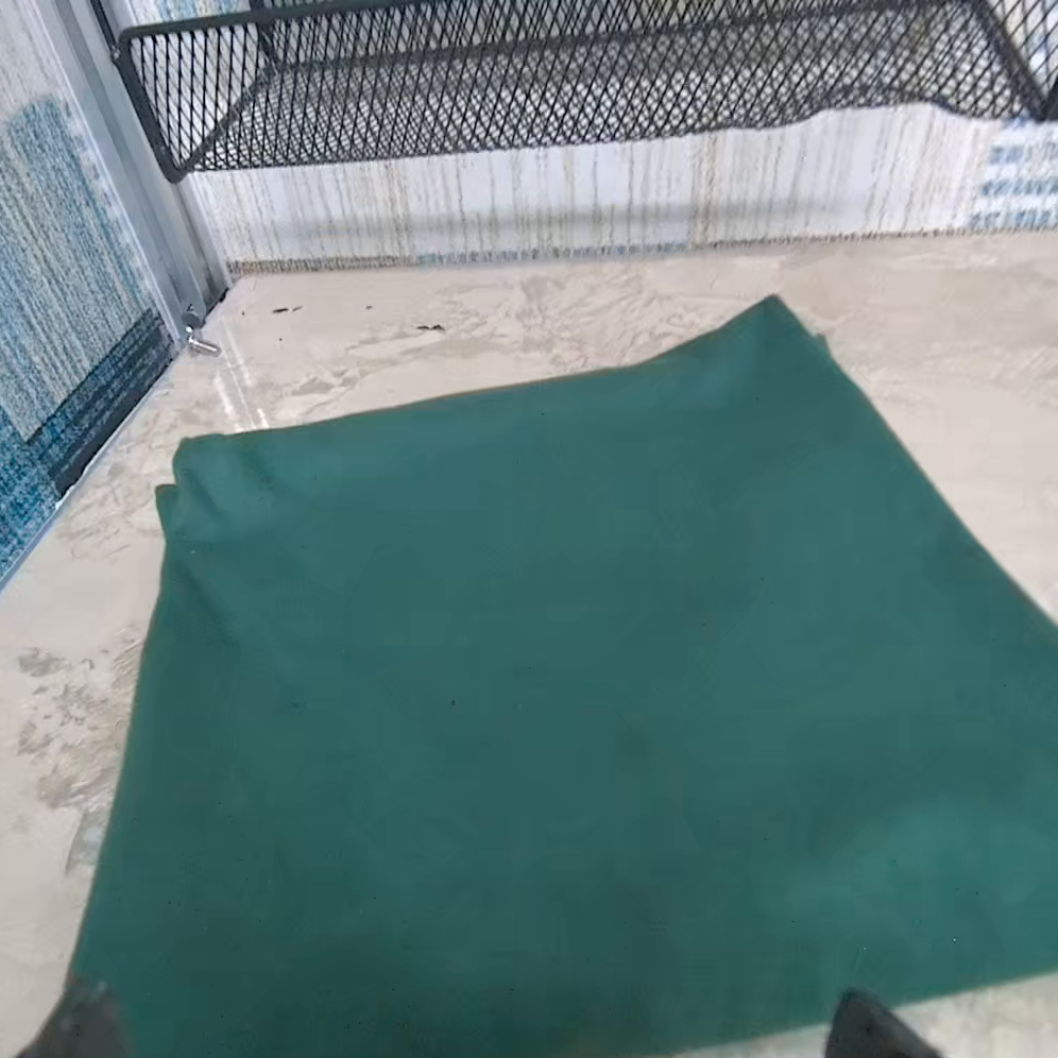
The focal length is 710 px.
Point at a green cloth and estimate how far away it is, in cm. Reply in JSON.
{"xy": [623, 740], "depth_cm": 19.7}
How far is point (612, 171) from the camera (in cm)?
36.8
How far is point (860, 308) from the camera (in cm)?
31.7
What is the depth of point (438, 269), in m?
0.397
